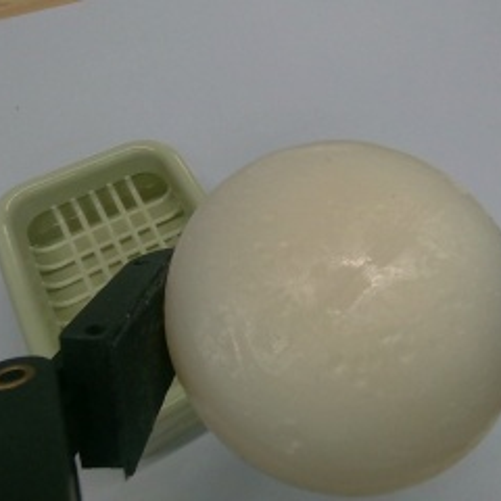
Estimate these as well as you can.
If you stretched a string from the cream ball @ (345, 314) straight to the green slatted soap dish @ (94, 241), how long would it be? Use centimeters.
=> 16.3
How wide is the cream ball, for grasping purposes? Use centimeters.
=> 6.1
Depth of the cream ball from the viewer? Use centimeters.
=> 6.9
